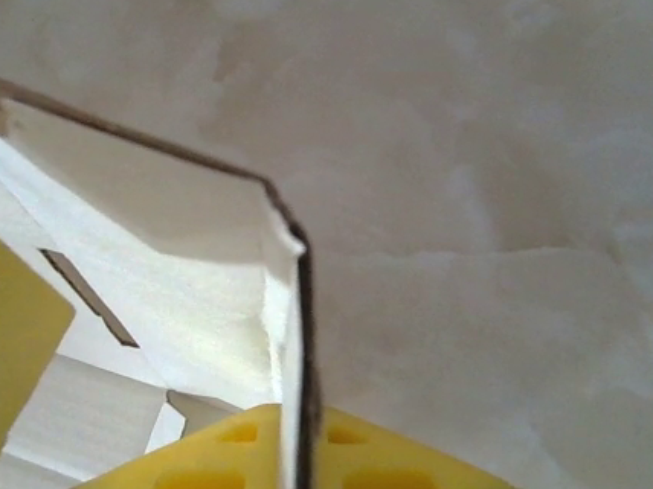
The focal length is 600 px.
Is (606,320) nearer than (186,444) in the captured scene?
No

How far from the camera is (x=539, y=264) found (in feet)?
0.54

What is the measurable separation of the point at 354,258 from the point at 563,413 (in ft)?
0.22

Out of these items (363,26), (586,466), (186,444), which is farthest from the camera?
(363,26)

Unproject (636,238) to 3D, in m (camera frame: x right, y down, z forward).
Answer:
(0.083, -0.002, 0.166)

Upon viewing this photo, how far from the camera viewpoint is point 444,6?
18.0 centimetres

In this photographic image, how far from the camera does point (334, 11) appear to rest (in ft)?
0.59

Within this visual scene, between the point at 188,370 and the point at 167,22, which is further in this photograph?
the point at 167,22

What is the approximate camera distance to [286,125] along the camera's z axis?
0.570ft

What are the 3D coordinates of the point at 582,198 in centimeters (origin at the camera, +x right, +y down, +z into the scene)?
(7.0, -1.3, 16.8)

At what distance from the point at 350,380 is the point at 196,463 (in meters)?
0.09

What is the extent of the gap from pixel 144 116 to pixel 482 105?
99 mm

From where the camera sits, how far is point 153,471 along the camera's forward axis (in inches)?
2.78

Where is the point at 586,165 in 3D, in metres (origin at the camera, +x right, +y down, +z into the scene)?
(0.072, -0.022, 0.170)

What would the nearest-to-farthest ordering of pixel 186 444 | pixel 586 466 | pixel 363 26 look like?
pixel 186 444 < pixel 586 466 < pixel 363 26

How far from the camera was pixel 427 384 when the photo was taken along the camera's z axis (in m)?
0.16

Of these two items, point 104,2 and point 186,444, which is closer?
point 186,444

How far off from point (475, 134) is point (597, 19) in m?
0.05

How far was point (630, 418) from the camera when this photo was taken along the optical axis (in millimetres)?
158

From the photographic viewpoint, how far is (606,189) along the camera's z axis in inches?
6.64

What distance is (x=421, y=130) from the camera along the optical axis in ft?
0.57

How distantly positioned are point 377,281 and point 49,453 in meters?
0.10

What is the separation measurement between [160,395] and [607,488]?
4.56 inches
